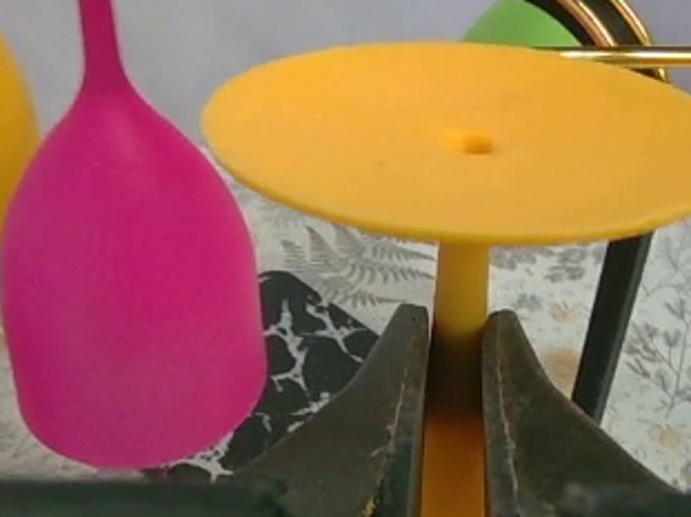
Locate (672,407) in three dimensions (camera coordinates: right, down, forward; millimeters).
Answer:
(187, 86, 479)

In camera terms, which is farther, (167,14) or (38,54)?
(167,14)

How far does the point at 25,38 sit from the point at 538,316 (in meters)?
0.378

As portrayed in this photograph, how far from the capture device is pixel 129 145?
24.9 cm

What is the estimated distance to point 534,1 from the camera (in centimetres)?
23.3

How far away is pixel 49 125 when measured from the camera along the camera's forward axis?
2.076ft

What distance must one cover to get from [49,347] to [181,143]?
7.1 centimetres

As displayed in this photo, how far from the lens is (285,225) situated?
1.992ft

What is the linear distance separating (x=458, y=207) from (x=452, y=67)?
50mm

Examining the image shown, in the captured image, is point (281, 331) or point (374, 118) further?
point (281, 331)

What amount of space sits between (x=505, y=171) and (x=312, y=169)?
2.5 cm

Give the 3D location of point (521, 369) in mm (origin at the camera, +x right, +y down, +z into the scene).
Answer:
(23, 14, 112)

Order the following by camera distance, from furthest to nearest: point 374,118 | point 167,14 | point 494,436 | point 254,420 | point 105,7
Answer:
1. point 167,14
2. point 254,420
3. point 105,7
4. point 374,118
5. point 494,436

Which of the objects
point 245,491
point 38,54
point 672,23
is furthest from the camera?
point 672,23

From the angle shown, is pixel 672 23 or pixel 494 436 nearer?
pixel 494 436

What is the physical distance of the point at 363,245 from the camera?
59.3 centimetres

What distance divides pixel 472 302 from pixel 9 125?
0.937 feet

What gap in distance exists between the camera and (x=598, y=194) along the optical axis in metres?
0.103

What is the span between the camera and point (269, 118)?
0.122 meters

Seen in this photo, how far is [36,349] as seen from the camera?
0.273 meters

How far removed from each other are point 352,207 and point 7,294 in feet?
0.654

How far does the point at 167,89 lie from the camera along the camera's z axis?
679 mm

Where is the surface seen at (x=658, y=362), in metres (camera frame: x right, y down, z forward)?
(0.191, 0.064, 0.509)
